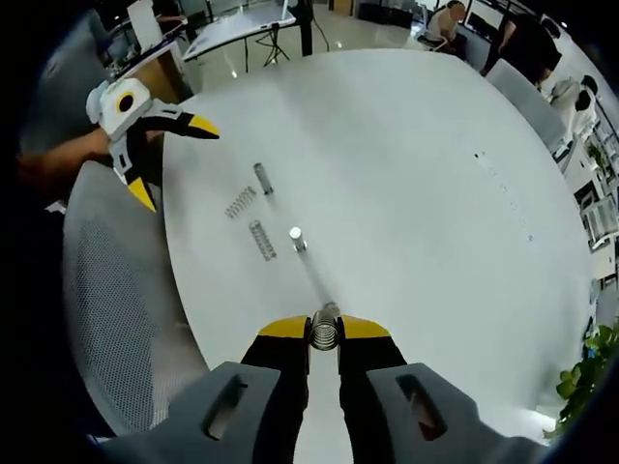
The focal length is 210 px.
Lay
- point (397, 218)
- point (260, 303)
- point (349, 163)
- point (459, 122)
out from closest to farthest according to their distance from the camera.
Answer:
point (260, 303)
point (397, 218)
point (349, 163)
point (459, 122)

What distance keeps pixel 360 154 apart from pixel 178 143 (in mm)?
364

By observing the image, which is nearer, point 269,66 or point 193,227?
point 193,227

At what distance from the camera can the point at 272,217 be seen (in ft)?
0.880

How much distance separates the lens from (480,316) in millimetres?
212

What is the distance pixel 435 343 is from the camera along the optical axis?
205 millimetres

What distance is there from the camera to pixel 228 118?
0.344 meters

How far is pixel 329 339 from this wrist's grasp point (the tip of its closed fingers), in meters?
0.024

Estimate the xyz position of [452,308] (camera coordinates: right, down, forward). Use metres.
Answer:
(0.183, 0.110, 0.220)

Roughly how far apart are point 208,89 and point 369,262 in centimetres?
57.0

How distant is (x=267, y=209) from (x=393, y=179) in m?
0.188

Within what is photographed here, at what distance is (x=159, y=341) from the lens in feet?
0.599

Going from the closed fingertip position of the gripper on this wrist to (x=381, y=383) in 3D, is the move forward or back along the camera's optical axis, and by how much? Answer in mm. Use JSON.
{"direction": "back", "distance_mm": 77}

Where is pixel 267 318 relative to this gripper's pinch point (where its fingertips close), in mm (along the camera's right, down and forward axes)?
(-65, 47, 99)

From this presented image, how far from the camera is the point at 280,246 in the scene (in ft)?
0.834

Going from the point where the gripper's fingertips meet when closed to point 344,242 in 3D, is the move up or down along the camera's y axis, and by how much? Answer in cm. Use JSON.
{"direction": "up", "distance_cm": 4.4}

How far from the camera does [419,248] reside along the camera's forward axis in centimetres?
25.0

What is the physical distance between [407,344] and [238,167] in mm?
351

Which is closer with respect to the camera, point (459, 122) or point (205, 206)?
point (205, 206)

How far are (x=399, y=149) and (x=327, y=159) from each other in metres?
0.126

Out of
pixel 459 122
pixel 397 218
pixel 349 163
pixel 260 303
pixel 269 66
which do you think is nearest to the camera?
pixel 260 303

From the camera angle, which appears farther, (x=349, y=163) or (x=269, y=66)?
(x=269, y=66)

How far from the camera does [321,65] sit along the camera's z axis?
0.415 meters

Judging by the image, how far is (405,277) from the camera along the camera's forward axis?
238mm

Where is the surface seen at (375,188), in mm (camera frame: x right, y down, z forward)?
(82, -57, 282)

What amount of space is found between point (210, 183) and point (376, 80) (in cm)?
43.4

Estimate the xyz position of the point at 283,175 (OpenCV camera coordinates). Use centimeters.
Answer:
(-5.0, -7.7, 29.1)
